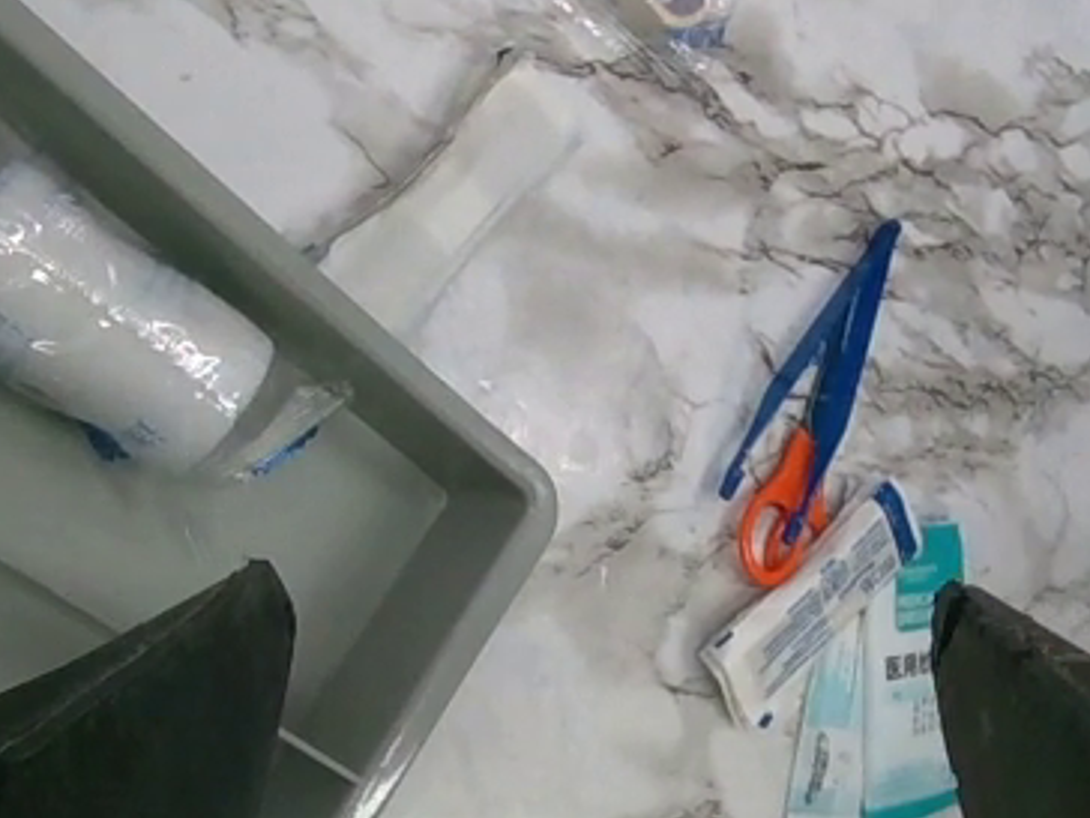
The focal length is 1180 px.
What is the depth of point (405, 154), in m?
0.263
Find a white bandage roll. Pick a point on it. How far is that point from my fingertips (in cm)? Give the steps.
Where the fingertips would meet: pixel (598, 615), depth ≈ 14.9 cm
White bandage roll: pixel (31, 289), depth ≈ 18.8 cm
Forward = object depth − fingertip depth = 18.8 − 14.9 = 3.9 cm
Right of the fingertips ≈ -9.3 cm
Down from the fingertips ≈ -4.7 cm
Distance = √(forward² + right² + down²) = √(3.9² + (-9.3)² + (-4.7)²) = 11.1 cm
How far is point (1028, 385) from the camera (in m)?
0.413
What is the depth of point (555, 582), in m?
0.290
